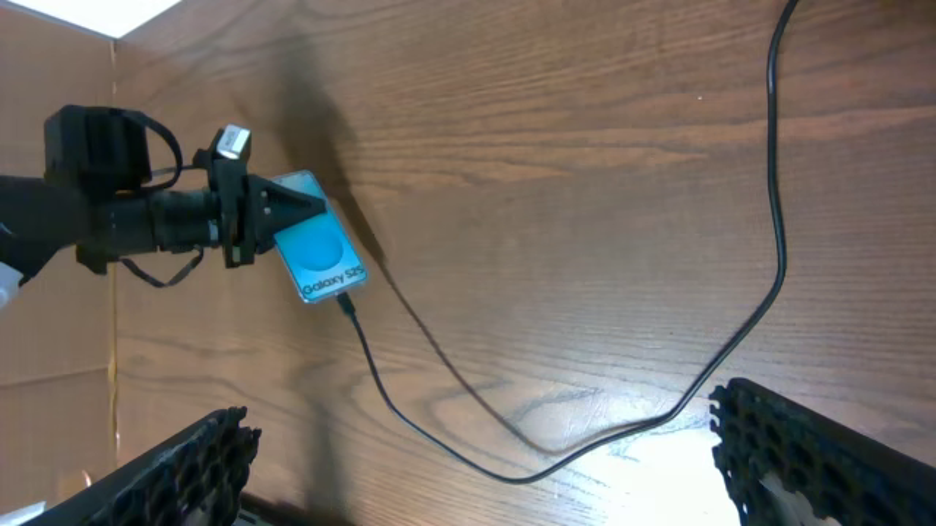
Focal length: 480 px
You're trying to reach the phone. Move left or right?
left

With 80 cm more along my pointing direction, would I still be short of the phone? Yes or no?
No

